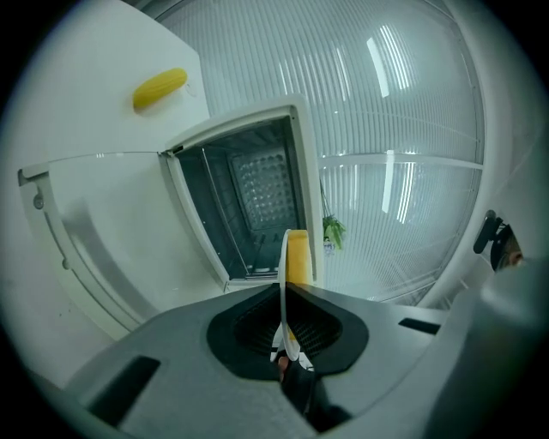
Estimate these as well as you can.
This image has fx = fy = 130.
Of the spot at (342,133) and the spot at (253,121), the shallower in depth is the spot at (253,121).
The camera sees the spot at (267,201) at a depth of 47 centimetres.
From where the picture was taken, the spot at (191,132) is about 16 centimetres away.
Out of the spot at (336,116) and the spot at (212,205), closest to the camera is the spot at (212,205).
From the lens, the spot at (377,137) is about 35 centimetres away.
The spot at (377,137) and the spot at (212,205) sit about 58 centimetres from each other.
